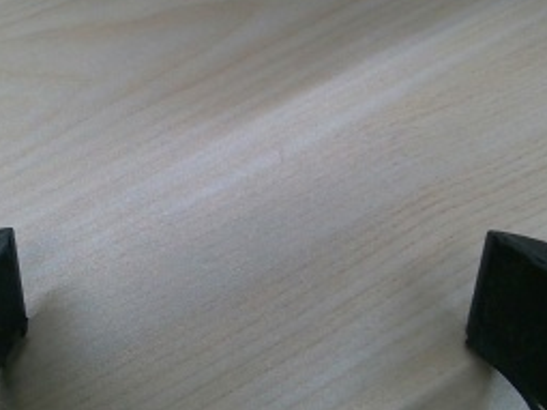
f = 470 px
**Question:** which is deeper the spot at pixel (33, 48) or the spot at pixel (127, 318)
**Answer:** The spot at pixel (33, 48).

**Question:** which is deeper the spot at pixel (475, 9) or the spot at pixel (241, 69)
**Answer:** The spot at pixel (475, 9).

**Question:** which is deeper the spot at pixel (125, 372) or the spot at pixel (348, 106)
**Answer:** The spot at pixel (348, 106).

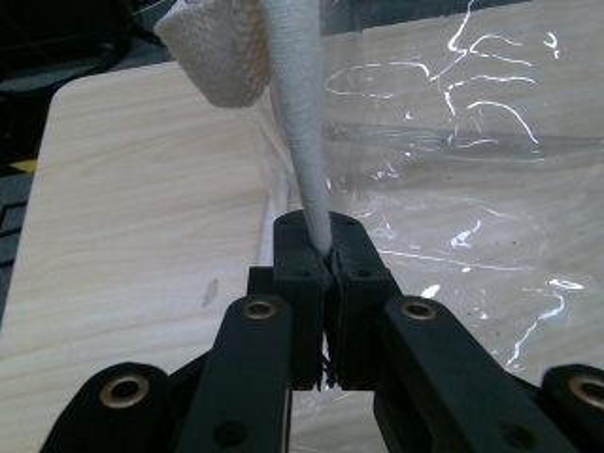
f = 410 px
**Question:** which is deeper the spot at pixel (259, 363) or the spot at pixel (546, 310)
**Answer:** The spot at pixel (546, 310).

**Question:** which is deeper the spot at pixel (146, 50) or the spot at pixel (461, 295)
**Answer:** The spot at pixel (146, 50).

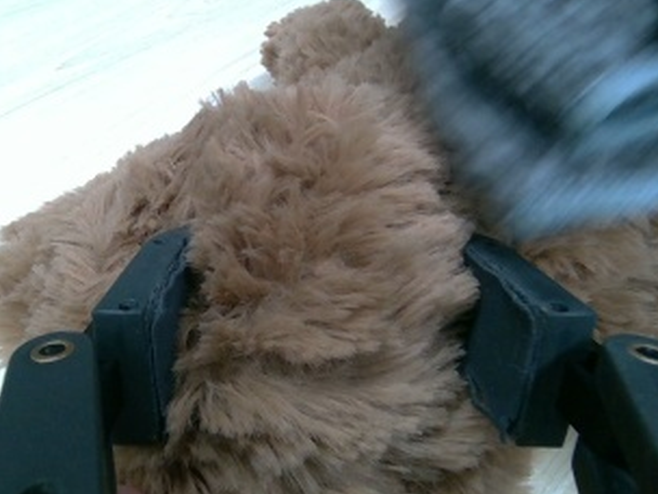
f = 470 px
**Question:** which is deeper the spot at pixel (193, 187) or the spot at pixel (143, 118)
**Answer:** The spot at pixel (143, 118).

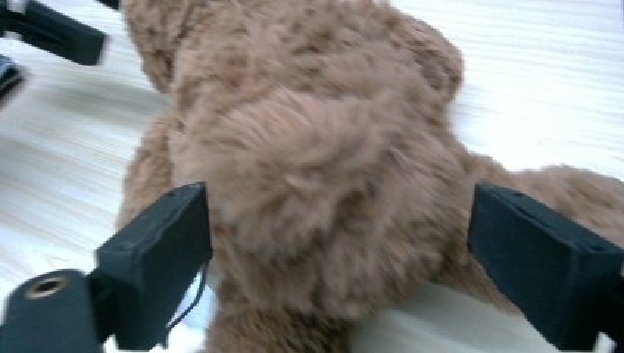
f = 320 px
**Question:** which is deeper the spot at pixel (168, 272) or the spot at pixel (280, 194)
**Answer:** The spot at pixel (280, 194).

